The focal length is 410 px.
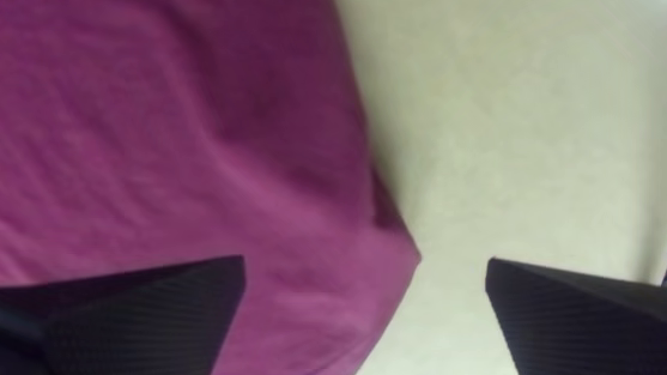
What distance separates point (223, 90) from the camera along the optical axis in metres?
0.17

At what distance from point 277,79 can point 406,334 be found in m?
0.13

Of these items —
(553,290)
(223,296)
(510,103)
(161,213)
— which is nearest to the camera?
(553,290)

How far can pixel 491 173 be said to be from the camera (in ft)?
0.64

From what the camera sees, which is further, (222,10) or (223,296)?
(222,10)

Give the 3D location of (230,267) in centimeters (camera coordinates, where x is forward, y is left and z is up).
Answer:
(10.0, 2.6, -2.0)

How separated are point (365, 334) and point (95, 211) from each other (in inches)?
5.07

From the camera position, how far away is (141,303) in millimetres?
65

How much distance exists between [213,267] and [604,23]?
0.27m

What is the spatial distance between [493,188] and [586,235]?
7.3cm

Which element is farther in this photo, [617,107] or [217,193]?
[617,107]

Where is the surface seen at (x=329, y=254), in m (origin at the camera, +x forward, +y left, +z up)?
(0.169, 0.002, -0.028)

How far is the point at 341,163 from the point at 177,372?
0.11 meters

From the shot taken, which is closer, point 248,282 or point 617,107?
point 248,282

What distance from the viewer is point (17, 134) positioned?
0.491 ft

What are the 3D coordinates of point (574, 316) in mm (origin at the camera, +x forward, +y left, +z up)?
(66, -45, -25)

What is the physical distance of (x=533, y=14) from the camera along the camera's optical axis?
202 mm

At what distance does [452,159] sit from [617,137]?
12.4 centimetres

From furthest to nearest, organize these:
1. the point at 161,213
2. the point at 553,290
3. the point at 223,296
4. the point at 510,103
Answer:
the point at 510,103 → the point at 161,213 → the point at 223,296 → the point at 553,290

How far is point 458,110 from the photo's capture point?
0.19 metres

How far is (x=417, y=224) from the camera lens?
18.8 centimetres

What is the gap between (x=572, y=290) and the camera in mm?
67

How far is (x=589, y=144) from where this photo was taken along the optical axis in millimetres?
208
